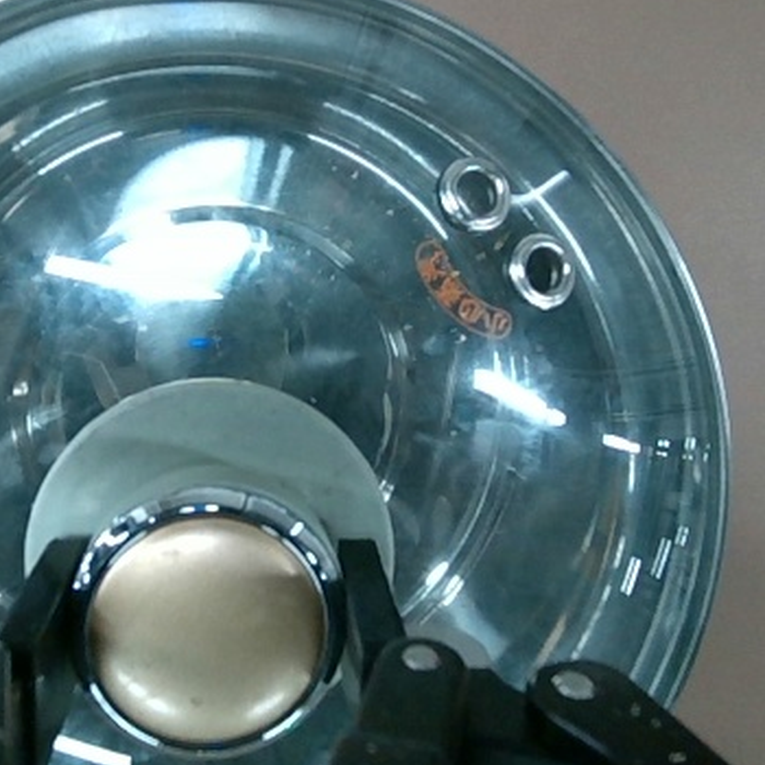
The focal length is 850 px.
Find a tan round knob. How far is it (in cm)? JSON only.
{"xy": [206, 617], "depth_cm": 13.7}
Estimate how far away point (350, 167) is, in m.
0.194
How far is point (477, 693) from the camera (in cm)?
11.4
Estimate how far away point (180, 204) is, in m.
0.194
